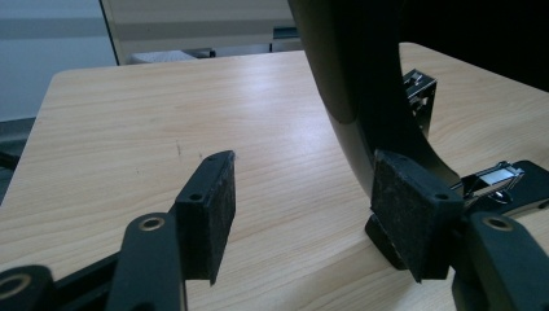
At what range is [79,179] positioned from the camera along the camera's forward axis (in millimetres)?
267

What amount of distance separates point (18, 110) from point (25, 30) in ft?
1.18

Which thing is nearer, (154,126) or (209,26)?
(154,126)

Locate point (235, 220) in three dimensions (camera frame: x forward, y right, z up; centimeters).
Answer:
(24.0, -3.4, -5.6)

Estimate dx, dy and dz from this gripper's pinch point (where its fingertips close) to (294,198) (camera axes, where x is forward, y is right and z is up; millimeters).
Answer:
(151, 9, -34)

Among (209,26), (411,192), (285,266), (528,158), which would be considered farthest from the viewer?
(209,26)

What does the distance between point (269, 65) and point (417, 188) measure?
49.5cm

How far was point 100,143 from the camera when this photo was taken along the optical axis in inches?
12.32

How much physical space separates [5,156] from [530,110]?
1.52m

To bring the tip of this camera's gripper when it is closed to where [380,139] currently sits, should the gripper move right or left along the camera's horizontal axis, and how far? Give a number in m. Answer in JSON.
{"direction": "right", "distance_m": 0.025}

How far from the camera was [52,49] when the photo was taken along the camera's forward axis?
1.15 metres

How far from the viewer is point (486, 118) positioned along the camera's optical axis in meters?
0.42

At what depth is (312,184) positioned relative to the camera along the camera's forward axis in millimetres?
282

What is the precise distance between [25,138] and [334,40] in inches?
66.06

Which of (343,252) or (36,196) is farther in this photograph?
(36,196)

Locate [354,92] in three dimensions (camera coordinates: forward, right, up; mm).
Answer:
(96, 27, 21)

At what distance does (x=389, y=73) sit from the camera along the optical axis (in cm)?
9.4

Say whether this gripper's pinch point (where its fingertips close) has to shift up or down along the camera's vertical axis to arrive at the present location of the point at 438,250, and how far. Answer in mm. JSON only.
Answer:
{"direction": "down", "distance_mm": 17}

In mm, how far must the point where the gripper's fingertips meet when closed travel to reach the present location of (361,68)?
46

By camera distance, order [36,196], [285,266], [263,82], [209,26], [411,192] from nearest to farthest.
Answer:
[411,192] < [285,266] < [36,196] < [263,82] < [209,26]

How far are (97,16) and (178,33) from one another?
347 mm

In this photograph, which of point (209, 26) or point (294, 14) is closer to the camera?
point (294, 14)

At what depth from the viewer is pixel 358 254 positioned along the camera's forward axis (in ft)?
0.72

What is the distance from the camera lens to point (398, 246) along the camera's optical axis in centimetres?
8.5

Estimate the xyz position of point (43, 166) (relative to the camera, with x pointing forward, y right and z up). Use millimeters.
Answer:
(278, -231, -11)

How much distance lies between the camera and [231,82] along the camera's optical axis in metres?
0.46

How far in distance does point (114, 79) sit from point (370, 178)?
460mm
